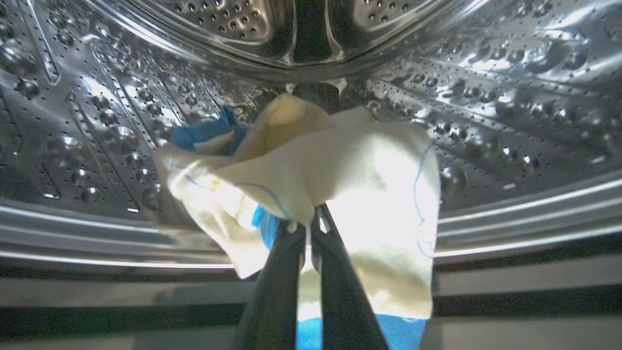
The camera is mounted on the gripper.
(1) Does pixel (314,71) fall at a range of less than 60 cm from the camera?
Solution: Yes
(2) How distant is pixel (341,82) from pixel (335,68), in centimeters? Reply in plain English.
Solution: I get 2.2 cm.
(3) Compute the norm of the vector from pixel (314,71) to pixel (381,41). [centimeters] Reply in plain English.
Solution: Looks like 8.2 cm.
(4) Pixel (335,68) closer than 20 cm to the lens?
Solution: No
(5) What's the range from the camera to pixel (395,39), in centimeters? Reply in plain English.
Solution: I'd say 25.5 cm.
(6) Distance from pixel (395,39) to pixel (345,76), in centimeters? Reply in plain English.
Solution: It comes to 6.5 cm.
(7) Let me know the depth of pixel (381,41). [centimeters] Reply in plain English.
Solution: Approximately 26.0 cm.
